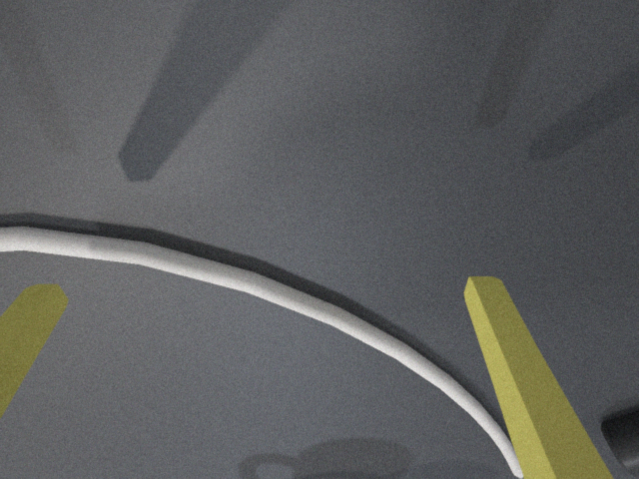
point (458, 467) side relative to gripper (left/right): right
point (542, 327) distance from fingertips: 4.4 in
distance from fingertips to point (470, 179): 2.4 in
